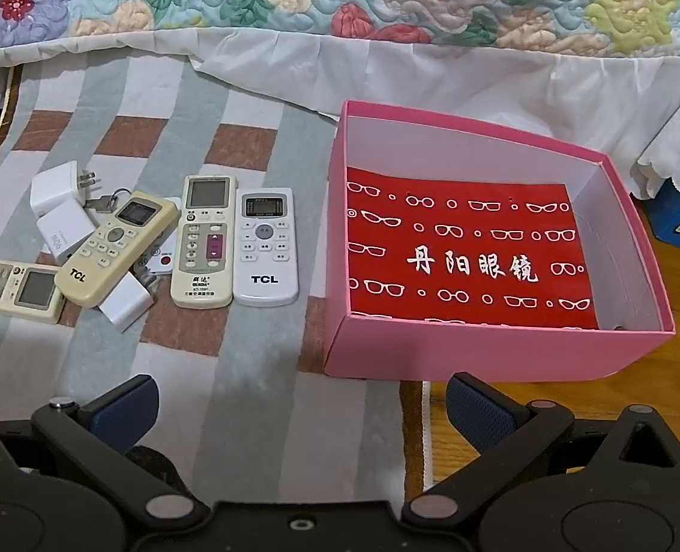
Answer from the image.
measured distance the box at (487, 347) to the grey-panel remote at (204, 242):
9.9 inches
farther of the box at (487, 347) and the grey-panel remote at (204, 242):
the grey-panel remote
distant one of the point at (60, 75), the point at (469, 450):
the point at (60, 75)
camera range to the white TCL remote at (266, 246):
15.4 inches
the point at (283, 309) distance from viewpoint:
14.9 inches
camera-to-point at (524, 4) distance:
13.6 inches
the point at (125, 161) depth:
17.3 inches
